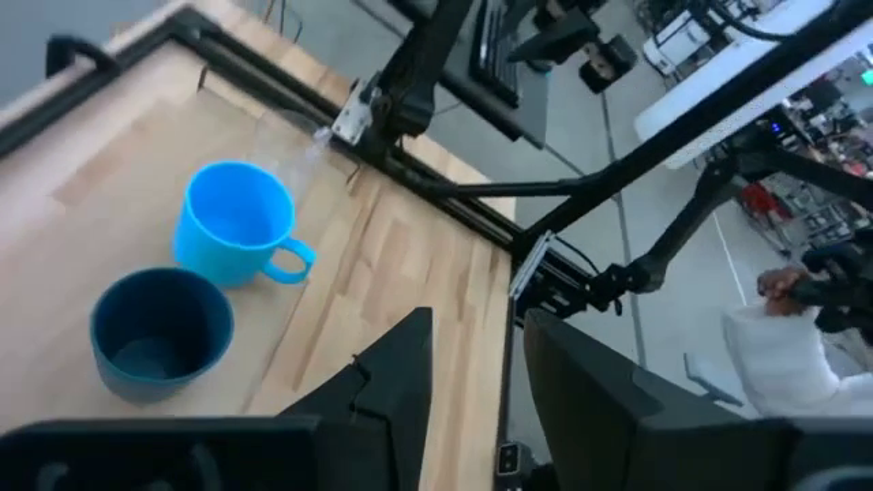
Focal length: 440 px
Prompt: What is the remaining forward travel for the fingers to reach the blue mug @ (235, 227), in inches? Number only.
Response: 12.0

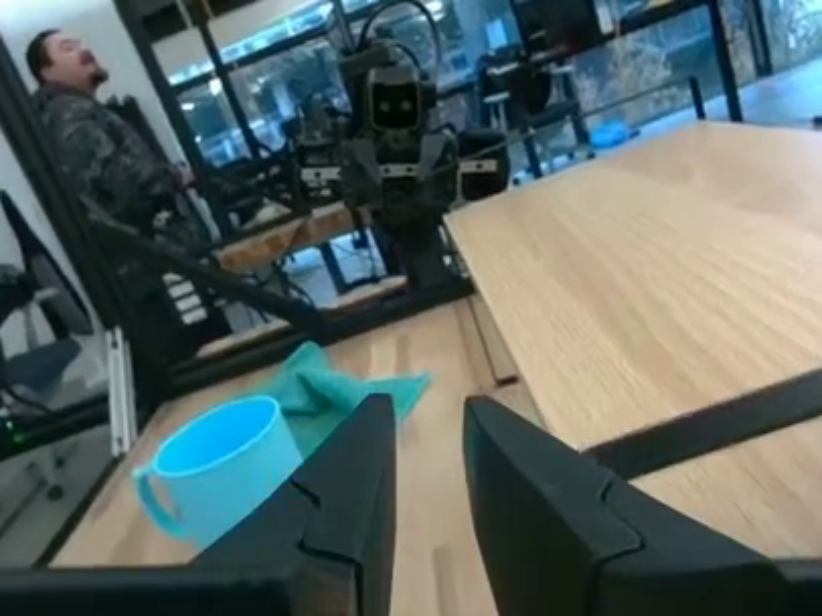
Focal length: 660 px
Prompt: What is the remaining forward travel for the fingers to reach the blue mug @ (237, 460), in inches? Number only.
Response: 9.2

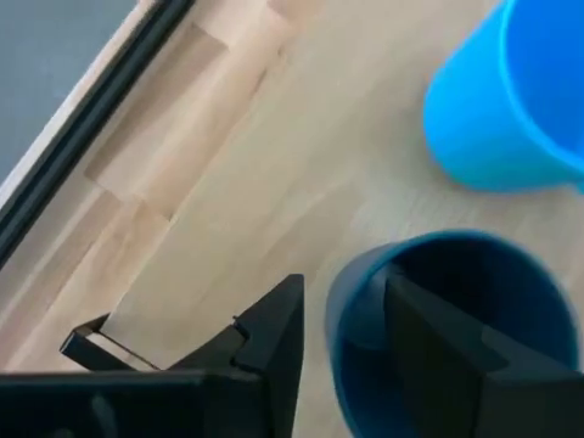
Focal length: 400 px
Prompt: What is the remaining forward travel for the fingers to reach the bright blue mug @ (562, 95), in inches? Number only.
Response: 4.3

